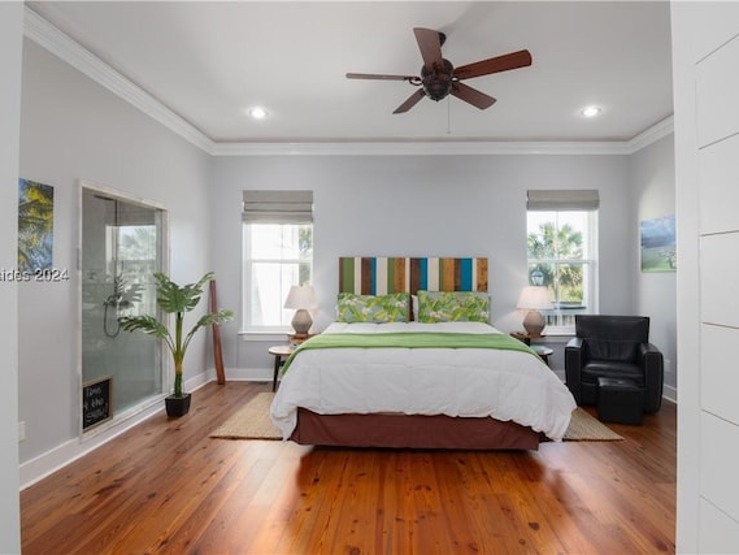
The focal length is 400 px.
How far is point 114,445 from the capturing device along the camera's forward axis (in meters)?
3.04

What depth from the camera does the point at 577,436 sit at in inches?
119

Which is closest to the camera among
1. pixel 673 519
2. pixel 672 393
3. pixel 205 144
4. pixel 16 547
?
pixel 16 547

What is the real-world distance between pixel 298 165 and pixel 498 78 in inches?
98.4

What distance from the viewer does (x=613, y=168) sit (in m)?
4.60

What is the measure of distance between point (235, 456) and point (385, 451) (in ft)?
3.38

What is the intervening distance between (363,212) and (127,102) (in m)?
2.46

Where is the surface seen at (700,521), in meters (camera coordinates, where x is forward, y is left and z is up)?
(0.69, -0.59, -0.44)

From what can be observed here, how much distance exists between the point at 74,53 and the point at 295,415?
9.44 feet

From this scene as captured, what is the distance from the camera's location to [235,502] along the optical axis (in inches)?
87.7

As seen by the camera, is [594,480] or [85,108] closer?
[594,480]

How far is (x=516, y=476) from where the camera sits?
2.45m

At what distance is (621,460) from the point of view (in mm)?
2636

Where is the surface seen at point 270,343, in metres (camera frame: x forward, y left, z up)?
(4.81, 1.17, -0.79)

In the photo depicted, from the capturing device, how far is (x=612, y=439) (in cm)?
296

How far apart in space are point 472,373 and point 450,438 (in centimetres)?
48

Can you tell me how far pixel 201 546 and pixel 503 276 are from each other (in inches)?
152

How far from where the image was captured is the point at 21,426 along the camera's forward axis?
2.43 m

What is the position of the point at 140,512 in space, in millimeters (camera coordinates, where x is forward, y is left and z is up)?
(2147, 1196, -1235)

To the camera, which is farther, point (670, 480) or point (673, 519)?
point (670, 480)

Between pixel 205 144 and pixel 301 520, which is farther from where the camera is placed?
pixel 205 144

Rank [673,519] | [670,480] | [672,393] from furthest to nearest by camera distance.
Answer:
[672,393] → [670,480] → [673,519]

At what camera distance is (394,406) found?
2710mm
